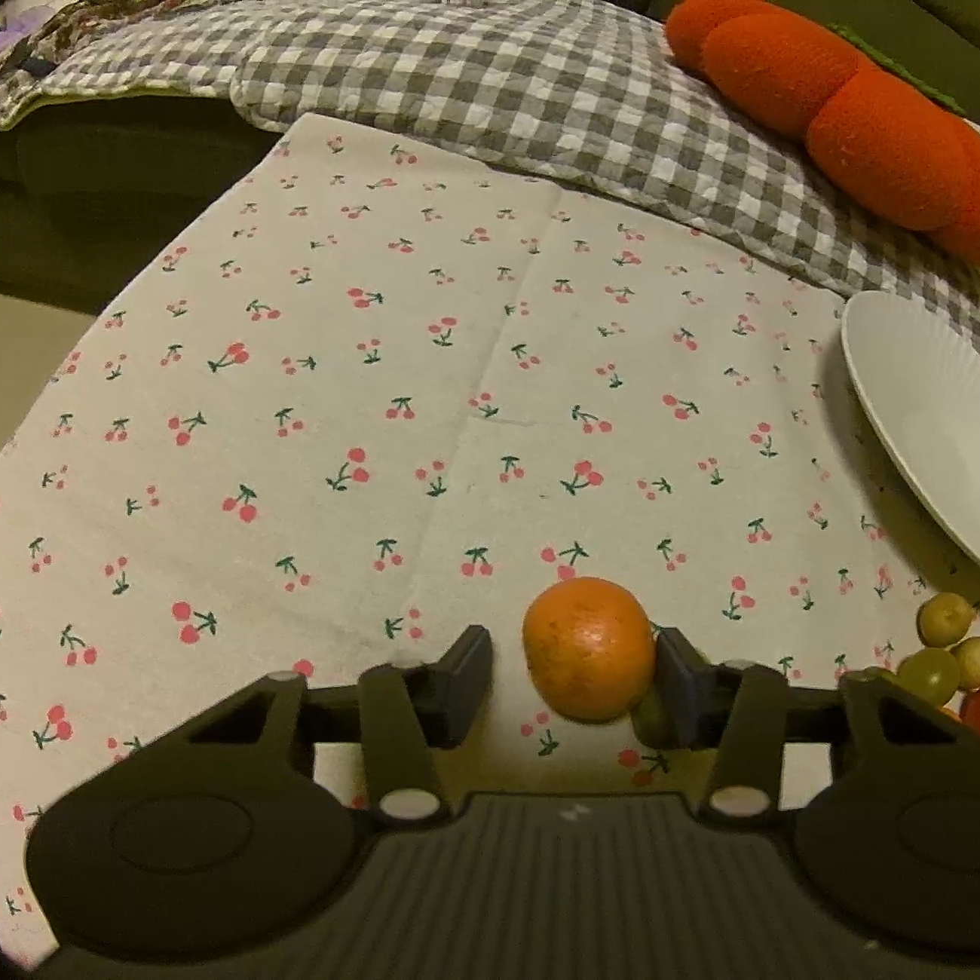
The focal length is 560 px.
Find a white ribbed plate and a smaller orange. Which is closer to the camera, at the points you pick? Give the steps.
White ribbed plate: pixel (947, 420), depth ~ 31.9 cm
Smaller orange: pixel (587, 634), depth ~ 15.1 cm
Comparison: 15.1 < 31.9
Answer: smaller orange
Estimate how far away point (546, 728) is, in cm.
16.7
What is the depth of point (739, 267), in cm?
33.0
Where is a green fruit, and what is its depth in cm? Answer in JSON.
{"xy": [926, 675], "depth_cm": 20.0}
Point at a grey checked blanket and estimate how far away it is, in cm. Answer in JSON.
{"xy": [574, 93], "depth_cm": 29.4}
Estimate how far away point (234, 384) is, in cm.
18.8
